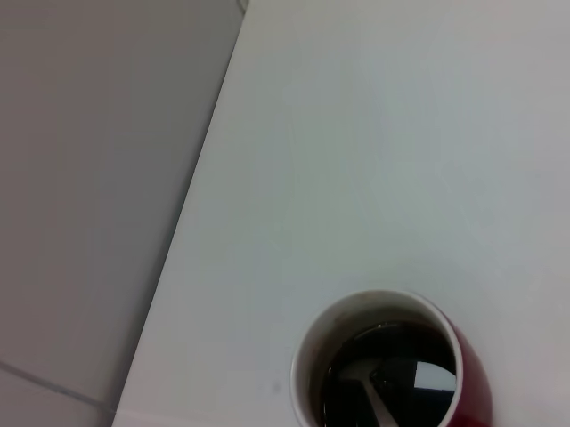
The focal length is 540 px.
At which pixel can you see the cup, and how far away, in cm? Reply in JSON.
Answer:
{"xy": [476, 391], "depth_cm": 29.9}

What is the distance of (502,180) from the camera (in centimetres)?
35.8

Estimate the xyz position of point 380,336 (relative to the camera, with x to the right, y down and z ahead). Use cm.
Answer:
(5.8, 6.9, 30.9)

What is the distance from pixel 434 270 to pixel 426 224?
35 millimetres

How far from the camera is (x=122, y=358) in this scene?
1.328ft

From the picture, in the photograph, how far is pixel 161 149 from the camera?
0.456 metres

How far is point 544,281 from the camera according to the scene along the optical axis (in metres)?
0.315

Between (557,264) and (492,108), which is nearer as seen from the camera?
(557,264)

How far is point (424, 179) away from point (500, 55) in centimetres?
11.7

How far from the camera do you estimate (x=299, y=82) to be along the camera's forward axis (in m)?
0.489

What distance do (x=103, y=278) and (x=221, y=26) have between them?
0.948 ft

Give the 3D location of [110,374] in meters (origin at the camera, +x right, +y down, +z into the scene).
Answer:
(-0.121, 0.115, 0.393)

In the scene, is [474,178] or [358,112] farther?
[358,112]

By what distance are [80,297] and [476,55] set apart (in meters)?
0.341

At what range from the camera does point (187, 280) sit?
1.400 ft

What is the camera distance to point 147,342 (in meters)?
0.414

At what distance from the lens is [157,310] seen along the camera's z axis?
16.72 inches

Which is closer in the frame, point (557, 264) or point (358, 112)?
point (557, 264)
